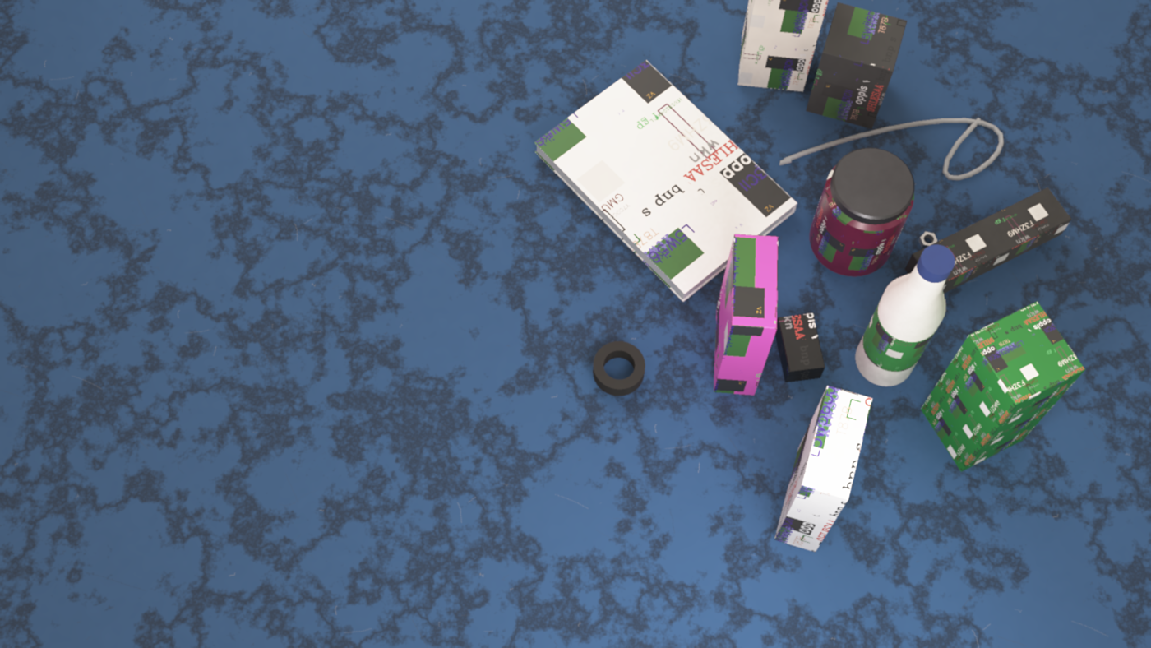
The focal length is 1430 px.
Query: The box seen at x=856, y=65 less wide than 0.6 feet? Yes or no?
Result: yes
